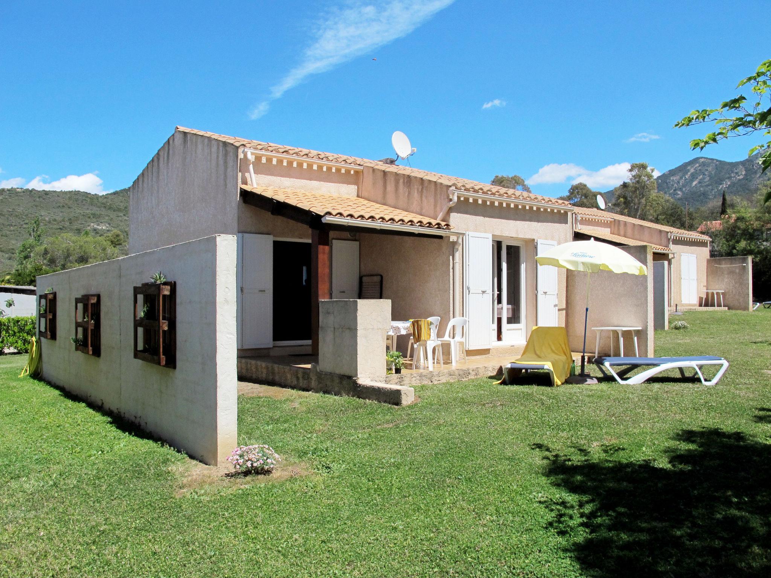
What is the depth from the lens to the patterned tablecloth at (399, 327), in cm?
942.2
